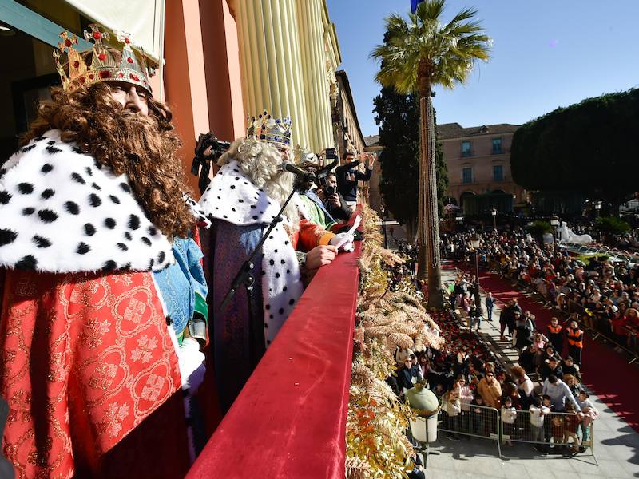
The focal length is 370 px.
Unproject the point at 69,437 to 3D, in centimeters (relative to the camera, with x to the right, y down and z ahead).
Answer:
(-79, 63, 120)

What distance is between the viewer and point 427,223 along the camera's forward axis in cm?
1604

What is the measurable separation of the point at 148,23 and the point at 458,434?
898cm

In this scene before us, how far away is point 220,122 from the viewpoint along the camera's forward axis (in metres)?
5.67

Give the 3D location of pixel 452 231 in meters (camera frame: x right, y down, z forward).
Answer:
(14.32, -0.82, 39.98)

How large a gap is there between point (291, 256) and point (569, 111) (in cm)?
4398

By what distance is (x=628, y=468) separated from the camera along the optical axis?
679 centimetres

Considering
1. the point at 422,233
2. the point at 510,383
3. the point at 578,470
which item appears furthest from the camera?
the point at 422,233

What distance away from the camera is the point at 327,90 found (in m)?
11.6

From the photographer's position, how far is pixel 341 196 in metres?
5.94

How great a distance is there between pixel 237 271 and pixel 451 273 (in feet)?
81.1

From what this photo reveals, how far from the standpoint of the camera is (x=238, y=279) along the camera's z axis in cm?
225

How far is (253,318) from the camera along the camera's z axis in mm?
2369

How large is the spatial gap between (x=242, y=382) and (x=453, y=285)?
65.9 ft

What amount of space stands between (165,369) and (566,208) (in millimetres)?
47162

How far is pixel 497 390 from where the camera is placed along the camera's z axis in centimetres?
786

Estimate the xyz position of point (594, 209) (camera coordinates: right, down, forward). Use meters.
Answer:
(28.76, -3.13, 38.51)

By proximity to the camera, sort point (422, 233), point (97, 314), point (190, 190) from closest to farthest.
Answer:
point (97, 314) < point (190, 190) < point (422, 233)

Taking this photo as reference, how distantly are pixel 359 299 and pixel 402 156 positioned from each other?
101 ft

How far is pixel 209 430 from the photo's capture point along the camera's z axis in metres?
1.69

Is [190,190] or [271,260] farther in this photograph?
[271,260]

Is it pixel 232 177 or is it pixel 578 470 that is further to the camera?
pixel 578 470

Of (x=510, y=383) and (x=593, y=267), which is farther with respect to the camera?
(x=593, y=267)
